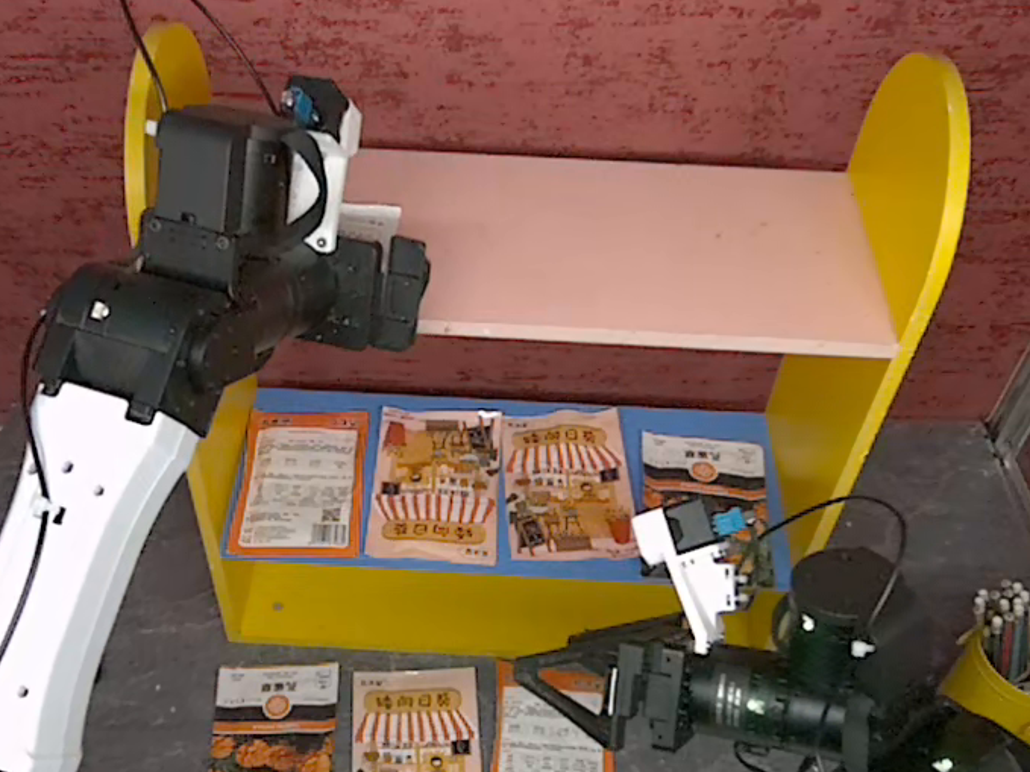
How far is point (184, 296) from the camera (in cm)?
50.9
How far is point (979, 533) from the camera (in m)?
1.164
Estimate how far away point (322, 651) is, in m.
1.047
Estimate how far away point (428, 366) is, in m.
1.215
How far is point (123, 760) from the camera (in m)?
0.974
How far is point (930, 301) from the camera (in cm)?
69.1
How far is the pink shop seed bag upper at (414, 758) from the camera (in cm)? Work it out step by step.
True size ~ 11.8 cm
Opposite edges: (348, 758), (481, 758)
Size in pixels = 481 - 348 = 133 px
Focal length ~ 1100 px
Distance from the camera = focal length * true size / size in pixels = 1100 * 11.8 / 133 = 97.6 cm
